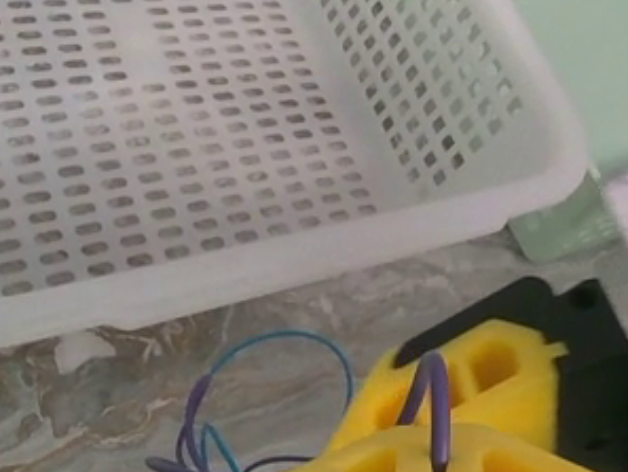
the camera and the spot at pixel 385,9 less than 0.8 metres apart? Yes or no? Yes.
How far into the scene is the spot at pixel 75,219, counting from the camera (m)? 0.359 metres.
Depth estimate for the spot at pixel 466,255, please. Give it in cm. 41.7 centimetres.
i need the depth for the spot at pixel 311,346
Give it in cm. 36.9 centimetres.
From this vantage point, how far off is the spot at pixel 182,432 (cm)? 33.1 centimetres.
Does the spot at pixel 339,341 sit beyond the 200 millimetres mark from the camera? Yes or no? Yes.
